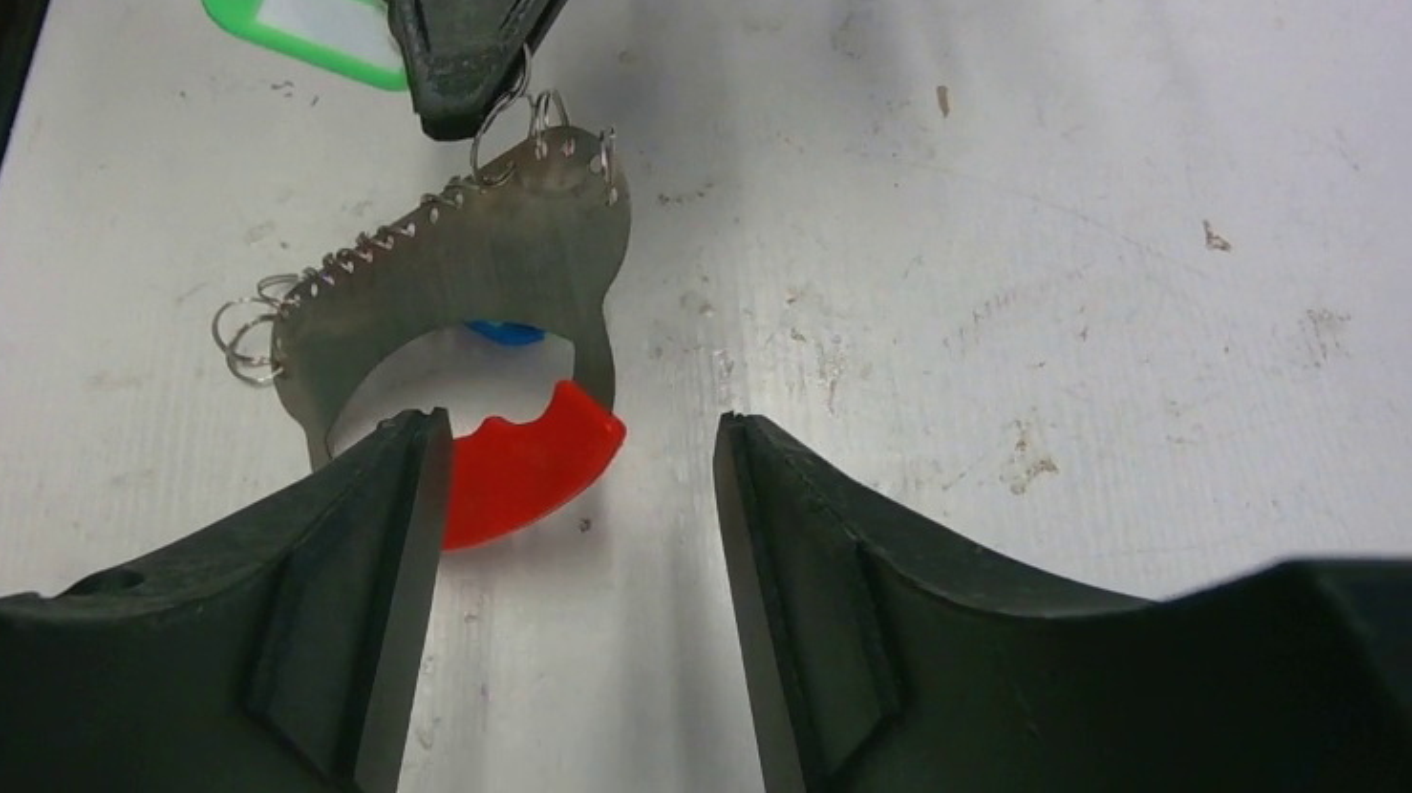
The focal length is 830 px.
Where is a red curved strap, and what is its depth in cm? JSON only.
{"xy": [532, 463], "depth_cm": 18.7}
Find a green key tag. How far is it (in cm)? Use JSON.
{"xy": [295, 8], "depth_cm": 16.6}
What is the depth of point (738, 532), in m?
0.130
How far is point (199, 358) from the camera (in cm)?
27.4
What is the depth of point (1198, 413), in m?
0.235
